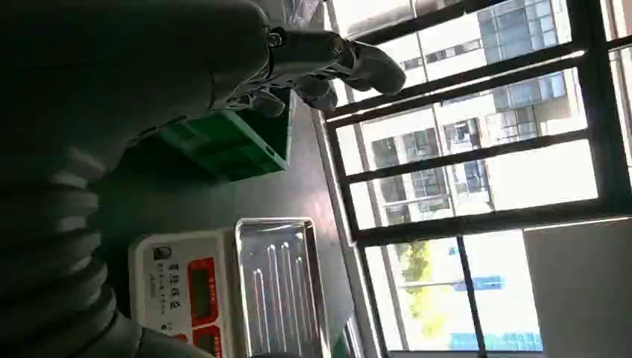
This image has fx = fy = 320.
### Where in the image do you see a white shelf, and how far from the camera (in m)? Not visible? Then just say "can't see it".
can't see it

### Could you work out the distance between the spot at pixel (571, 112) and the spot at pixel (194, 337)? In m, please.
The distance is about 1.92 m.

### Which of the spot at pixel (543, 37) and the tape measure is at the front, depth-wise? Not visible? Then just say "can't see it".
can't see it

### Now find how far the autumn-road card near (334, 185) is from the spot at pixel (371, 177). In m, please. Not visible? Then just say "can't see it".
can't see it

